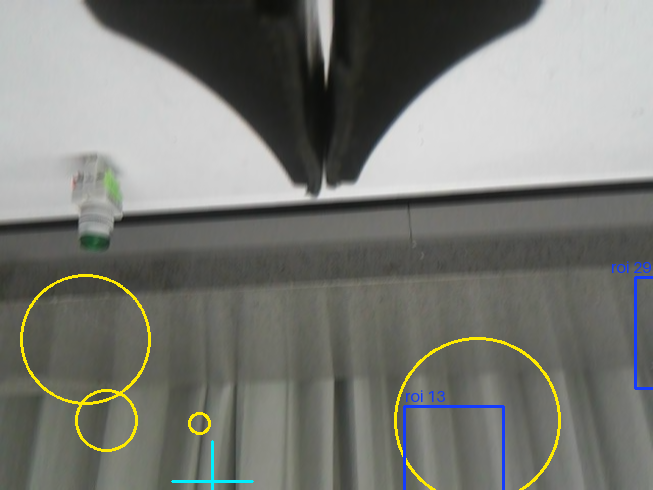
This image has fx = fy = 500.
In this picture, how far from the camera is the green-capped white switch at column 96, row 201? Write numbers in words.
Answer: four hundred thirty-two millimetres
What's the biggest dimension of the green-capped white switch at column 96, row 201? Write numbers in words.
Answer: eighty-four millimetres
